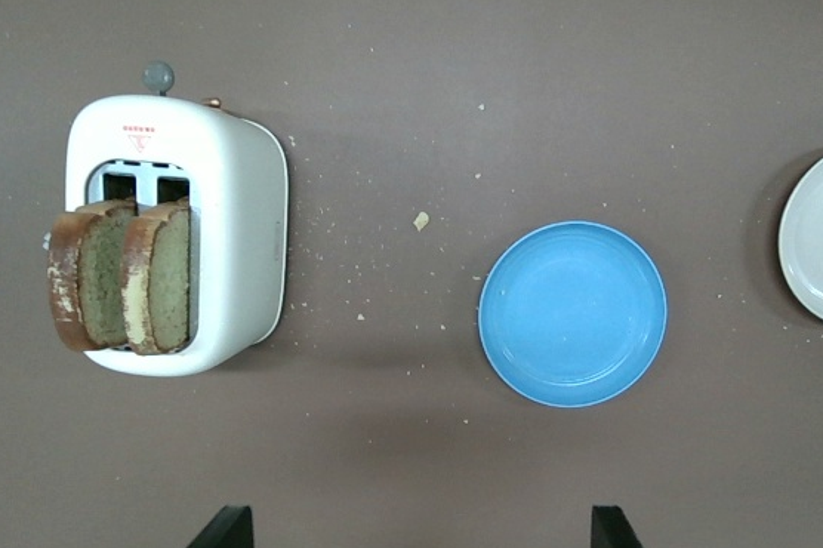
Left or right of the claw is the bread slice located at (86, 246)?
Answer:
left
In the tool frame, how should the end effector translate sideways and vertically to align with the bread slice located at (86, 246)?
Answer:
0.239 m to the left / 0.080 m up
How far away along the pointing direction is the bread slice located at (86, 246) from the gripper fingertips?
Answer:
around 0.223 m
